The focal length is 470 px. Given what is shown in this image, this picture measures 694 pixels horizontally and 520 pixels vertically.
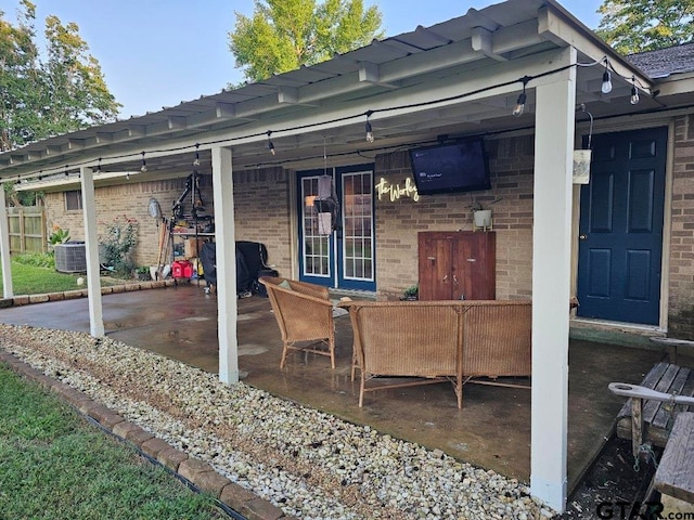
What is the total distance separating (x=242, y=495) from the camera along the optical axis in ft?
7.93

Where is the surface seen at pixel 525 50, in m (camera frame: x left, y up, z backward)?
(-0.92, 1.08, -2.40)

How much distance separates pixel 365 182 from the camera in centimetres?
739

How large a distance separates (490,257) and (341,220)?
112 inches

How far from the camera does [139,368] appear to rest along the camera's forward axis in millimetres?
4645

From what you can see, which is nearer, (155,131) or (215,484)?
(215,484)

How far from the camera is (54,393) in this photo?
3.98 metres

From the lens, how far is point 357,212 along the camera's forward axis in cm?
751

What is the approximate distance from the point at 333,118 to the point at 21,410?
3.31 m

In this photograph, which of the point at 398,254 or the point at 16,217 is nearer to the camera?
the point at 398,254

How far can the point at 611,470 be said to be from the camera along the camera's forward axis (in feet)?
8.77

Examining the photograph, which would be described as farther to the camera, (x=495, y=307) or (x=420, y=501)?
(x=495, y=307)

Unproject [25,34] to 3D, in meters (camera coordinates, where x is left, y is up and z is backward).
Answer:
(13.53, 9.51, -19.59)

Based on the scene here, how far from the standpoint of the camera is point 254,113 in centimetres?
371

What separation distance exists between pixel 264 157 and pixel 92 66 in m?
19.6

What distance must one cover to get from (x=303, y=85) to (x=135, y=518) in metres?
2.78

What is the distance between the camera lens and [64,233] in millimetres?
14680

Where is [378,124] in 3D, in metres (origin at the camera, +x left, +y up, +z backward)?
(-0.29, 1.24, -4.23)

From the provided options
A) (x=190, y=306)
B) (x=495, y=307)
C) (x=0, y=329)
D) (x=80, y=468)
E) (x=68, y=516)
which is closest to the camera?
(x=68, y=516)

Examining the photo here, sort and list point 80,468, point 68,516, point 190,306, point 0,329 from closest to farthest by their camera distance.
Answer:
point 68,516 → point 80,468 → point 0,329 → point 190,306

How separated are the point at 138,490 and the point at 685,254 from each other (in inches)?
192

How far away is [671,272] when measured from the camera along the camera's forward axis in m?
4.47

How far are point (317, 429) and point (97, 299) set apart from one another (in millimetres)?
4012
